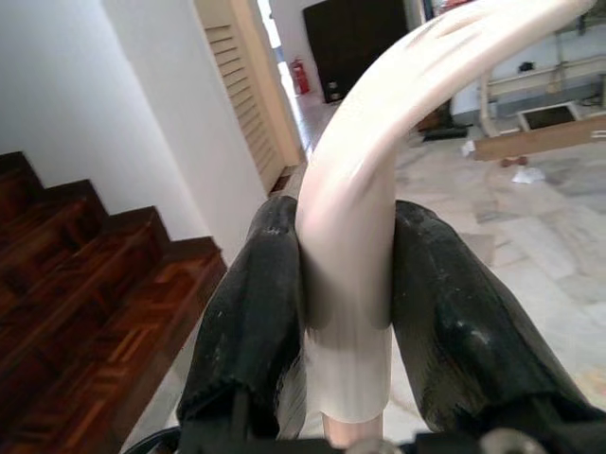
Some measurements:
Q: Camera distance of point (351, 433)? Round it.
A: 4 inches
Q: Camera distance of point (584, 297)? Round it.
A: 38 inches
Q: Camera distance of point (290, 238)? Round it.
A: 3 inches
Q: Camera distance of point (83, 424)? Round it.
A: 33 inches
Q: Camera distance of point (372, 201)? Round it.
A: 3 inches
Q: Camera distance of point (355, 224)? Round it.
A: 3 inches
